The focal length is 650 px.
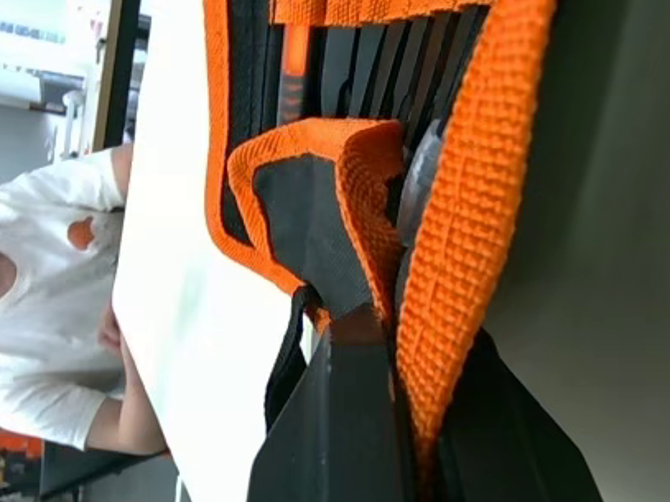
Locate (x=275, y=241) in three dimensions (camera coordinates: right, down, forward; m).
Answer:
(-0.017, -0.002, 0.190)

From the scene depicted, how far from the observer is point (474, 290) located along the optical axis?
63mm

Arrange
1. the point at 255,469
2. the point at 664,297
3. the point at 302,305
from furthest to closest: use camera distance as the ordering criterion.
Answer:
the point at 302,305 > the point at 664,297 > the point at 255,469

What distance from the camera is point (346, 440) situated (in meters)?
0.060

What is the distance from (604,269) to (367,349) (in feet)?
0.173

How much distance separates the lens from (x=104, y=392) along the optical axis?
1.002 metres

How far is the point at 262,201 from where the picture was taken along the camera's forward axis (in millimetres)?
192

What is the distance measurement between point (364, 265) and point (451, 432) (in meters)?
0.039

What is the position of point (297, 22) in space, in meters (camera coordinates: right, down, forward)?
(-0.011, -0.063, 0.184)

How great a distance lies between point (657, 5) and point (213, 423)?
0.277 meters

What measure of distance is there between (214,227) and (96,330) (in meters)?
0.833

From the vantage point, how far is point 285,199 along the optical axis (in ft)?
0.595

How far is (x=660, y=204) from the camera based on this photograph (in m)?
0.097

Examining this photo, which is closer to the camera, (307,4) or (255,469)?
(255,469)

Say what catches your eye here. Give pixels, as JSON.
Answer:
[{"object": "person", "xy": [50, 330]}]

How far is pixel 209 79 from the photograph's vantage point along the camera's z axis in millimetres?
211

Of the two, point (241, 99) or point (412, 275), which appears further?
point (241, 99)

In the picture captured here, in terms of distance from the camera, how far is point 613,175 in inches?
4.15
